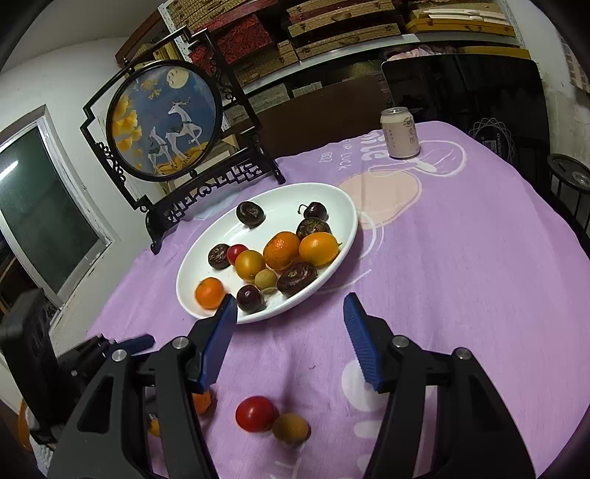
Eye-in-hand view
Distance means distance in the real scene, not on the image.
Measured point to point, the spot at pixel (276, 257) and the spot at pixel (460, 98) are 263 cm apart.
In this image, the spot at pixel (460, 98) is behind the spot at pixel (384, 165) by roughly 113 cm.
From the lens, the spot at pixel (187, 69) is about 37 cm away.
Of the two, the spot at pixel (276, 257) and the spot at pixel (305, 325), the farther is the spot at pixel (276, 257).
